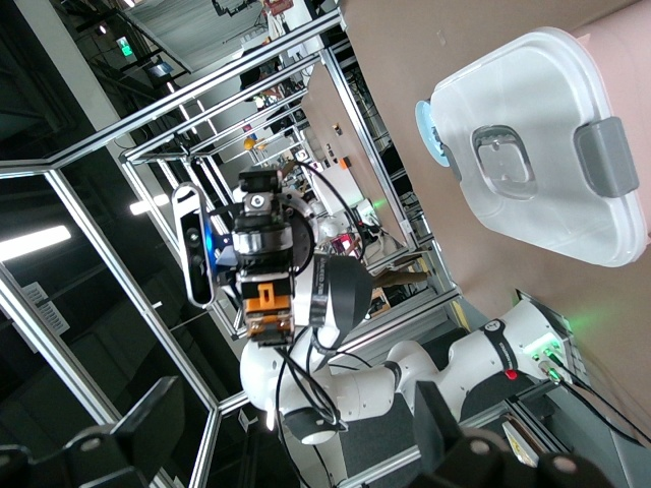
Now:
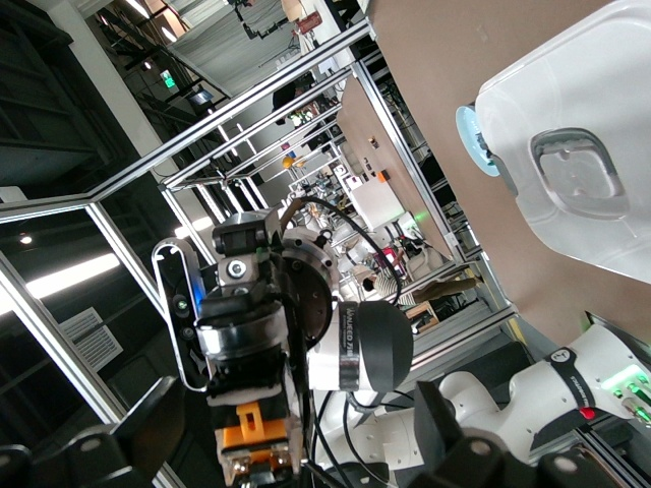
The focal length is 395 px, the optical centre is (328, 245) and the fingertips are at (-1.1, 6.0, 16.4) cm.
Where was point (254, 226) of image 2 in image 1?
[269, 173]
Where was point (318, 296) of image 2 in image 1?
[305, 236]
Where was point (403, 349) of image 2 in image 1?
[362, 297]
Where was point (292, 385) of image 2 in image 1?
[291, 281]
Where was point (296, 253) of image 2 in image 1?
[288, 203]
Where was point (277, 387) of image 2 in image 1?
[286, 273]
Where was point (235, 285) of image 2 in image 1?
[256, 211]
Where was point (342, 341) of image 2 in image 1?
[315, 281]
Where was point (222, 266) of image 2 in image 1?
[247, 199]
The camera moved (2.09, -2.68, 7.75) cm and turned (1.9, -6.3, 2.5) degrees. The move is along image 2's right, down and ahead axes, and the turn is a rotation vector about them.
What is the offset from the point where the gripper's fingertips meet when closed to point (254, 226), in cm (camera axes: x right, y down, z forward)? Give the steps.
In image 1: (269, 173)
Lens distortion: small
Without the rotation = (269, 173) rotated by (-1.9, 6.3, -2.5) degrees = (310, 189)
Shift in x = 310 − 254 = 56 px
Pixels from centre = 310 − 328 = -18 px
Depth = (focal length × move right − pixels from centre × move ahead) ÷ shift = (395 × 2.09 − (-18) × 7.75) ÷ 56 = (825.55 − (-139.5)) ÷ 56 = 965.05 ÷ 56 = 17.2 cm
Right of the camera = (x − centre x) × depth ÷ focal length = (254 − 328) × 17.2 ÷ 395 = -3.2 cm
Down from the camera = (y − centre y) × depth ÷ focal length = (226 − 245) × 17.2 ÷ 395 = -0.8 cm
From the fingertips = (right, down, depth) − fingertips = (-3.2, -0.8, 17.2) − (-1.1, 6.0, 16.4) = (-2.1, -6.8, 0.8) cm
Between the fingers? no
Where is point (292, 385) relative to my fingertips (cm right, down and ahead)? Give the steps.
In image 1: (291, 281)
Lens distortion: small
Without the rotation = (291, 281) rotated by (-1.9, 6.3, -2.5) degrees = (336, 295)
Shift in y = 295 − 385 = -90 px
Pixels from centre = 295 − 245 = 50 px
Depth = (focal length × move down − pixels from centre × move ahead) ÷ shift = (395 × (-2.68) − 50 × 7.75) ÷ (-90) = (-1058.6 − 387.5) ÷ (-90) = -1446.1 ÷ (-90) = 16.1 cm
Right of the camera = (x − centre x) × depth ÷ focal length = (292 − 328) × 16.1 ÷ 395 = -1.5 cm
Down from the camera = (y − centre y) × depth ÷ focal length = (385 − 245) × 16.1 ÷ 395 = 5.7 cm
From the fingertips = (right, down, depth) − fingertips = (-1.5, 5.7, 16.1) − (-1.1, 6.0, 16.4) = (-0.4, -0.3, -0.3) cm
Between the fingers? yes
